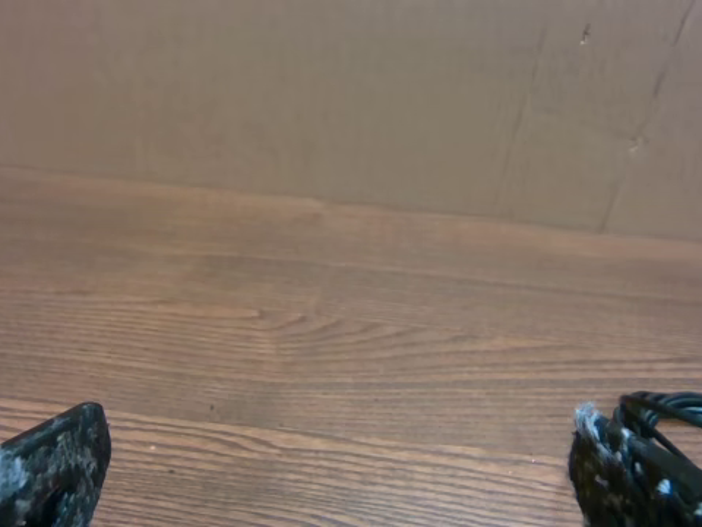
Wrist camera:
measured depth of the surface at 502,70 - 53.3 cm
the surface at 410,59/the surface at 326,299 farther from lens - the surface at 410,59
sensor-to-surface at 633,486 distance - 7.6 cm
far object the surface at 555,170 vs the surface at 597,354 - the surface at 555,170
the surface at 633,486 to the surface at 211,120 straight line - 57.7 cm
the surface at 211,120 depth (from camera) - 57.0 cm
